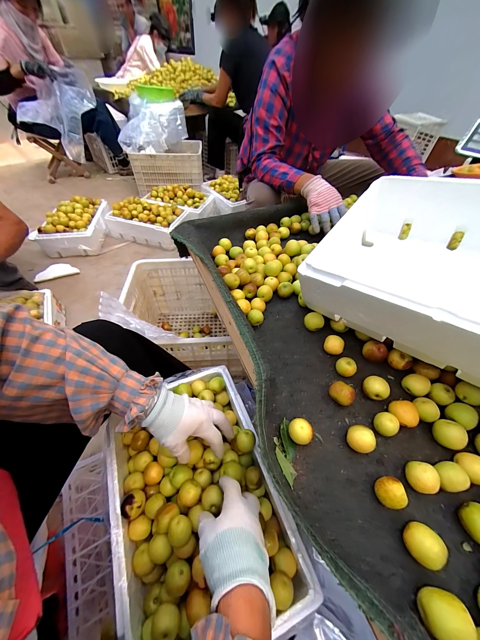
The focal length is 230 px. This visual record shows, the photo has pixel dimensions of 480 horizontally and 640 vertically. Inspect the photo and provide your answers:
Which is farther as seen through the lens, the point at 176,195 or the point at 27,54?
the point at 27,54

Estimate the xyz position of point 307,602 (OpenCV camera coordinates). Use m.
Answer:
(0.089, 0.371, 0.308)

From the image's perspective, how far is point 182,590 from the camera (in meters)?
0.314

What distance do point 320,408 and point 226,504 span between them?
18.2 cm

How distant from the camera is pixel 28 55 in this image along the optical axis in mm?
1667

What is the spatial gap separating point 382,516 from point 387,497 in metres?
0.028

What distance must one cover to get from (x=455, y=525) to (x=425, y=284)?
382 millimetres

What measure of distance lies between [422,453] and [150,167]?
210.1 centimetres

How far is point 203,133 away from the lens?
200.7 centimetres

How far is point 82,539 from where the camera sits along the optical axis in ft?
1.467

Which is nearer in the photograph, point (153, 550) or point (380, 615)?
point (380, 615)

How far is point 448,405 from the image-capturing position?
34.6cm

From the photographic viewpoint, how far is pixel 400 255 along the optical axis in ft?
1.537

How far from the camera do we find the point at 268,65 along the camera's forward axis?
2.035 feet

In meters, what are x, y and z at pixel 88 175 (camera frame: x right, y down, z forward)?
(-1.440, -1.368, 2.221)

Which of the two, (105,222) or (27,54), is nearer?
(105,222)

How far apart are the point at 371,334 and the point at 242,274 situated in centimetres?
27.2

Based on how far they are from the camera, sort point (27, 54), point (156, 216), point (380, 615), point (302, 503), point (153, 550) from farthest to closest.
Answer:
point (27, 54) → point (156, 216) → point (153, 550) → point (302, 503) → point (380, 615)

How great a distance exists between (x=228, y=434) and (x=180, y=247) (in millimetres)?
533

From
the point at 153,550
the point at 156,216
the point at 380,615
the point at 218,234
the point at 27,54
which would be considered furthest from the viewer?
the point at 27,54

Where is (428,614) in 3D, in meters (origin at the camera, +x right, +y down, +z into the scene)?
(0.176, 0.275, 0.219)

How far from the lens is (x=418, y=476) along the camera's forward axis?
0.926 ft

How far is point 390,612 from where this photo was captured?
195 millimetres
